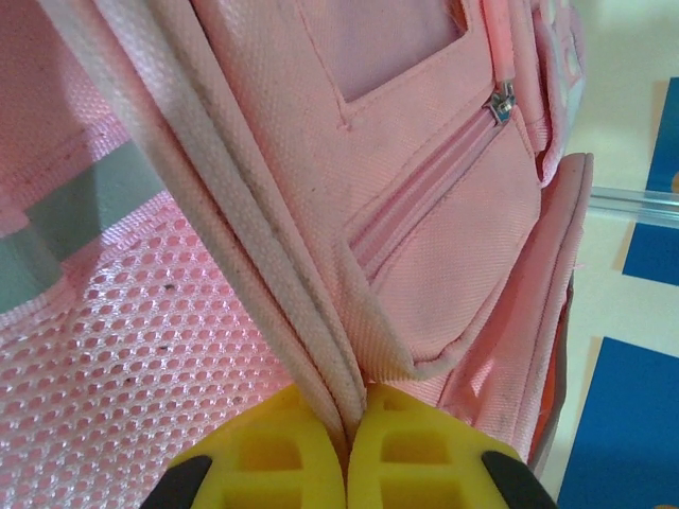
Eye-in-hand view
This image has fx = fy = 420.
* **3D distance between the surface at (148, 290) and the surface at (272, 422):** 3.9 centimeters
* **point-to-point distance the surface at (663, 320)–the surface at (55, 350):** 78.5 centimeters
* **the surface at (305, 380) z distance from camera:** 7.8 centimeters
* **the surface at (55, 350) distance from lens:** 7.9 centimeters
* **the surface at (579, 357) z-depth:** 66.3 centimeters
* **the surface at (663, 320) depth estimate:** 63.3 centimeters
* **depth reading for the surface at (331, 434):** 7.3 centimeters
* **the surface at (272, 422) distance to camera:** 7.4 centimeters
